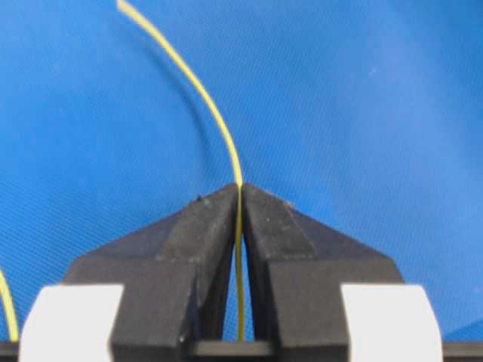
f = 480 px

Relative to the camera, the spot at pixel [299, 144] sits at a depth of 7.6 in.
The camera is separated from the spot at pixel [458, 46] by 8.4 in.
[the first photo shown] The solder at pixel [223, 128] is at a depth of 7.3 in.
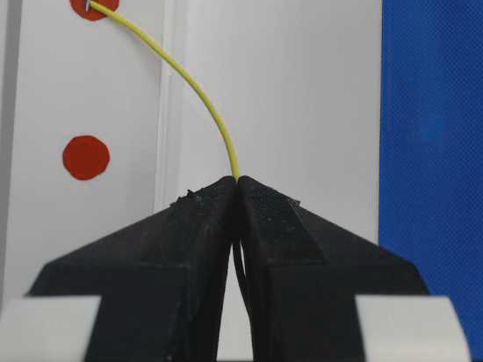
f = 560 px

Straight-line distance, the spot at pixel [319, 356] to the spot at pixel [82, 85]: 6.3 in.
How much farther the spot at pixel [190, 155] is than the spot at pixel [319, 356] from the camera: 6.1 in.
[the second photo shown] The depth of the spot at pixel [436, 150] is 8.7 in.
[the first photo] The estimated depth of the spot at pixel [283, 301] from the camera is 2.7 in.
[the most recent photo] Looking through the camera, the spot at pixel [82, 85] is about 7.8 in away.
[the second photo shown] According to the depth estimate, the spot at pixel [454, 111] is 8.7 in from the camera.
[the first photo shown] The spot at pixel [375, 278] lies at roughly 2.8 in from the camera.
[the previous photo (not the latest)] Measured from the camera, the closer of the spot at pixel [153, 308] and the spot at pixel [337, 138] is the spot at pixel [153, 308].
